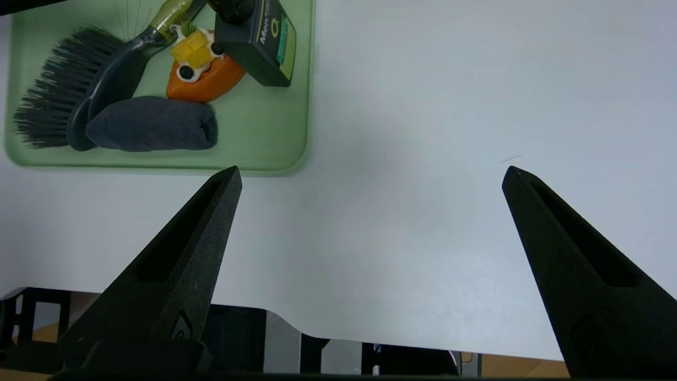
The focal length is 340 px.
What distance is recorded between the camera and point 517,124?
0.33 metres

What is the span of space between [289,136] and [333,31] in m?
0.12

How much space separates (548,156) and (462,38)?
144mm

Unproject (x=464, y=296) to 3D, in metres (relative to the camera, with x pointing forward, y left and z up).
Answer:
(0.332, -0.119, -0.100)

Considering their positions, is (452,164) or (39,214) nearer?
(452,164)

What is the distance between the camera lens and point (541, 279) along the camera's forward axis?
94 millimetres

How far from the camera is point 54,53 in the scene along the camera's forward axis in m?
0.36

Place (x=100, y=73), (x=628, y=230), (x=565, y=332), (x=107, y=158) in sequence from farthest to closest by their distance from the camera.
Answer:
(x=107, y=158) → (x=100, y=73) → (x=628, y=230) → (x=565, y=332)

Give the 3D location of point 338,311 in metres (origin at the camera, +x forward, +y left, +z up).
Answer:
(0.350, 0.003, -0.122)

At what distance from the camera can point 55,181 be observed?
1.349 feet

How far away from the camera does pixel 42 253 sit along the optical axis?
410 millimetres

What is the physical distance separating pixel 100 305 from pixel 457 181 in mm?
317

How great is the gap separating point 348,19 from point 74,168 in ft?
1.19

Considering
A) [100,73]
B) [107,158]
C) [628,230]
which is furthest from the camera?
[107,158]

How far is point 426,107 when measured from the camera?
1.135ft

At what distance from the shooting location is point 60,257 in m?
0.41

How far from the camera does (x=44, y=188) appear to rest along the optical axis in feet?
1.35

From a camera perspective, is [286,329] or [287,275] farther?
[286,329]

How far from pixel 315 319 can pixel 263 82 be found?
9.92 inches

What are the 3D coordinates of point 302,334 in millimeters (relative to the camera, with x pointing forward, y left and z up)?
(369, 42, -153)

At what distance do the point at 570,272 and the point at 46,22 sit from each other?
58.7cm

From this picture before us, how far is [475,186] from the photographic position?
0.34 meters
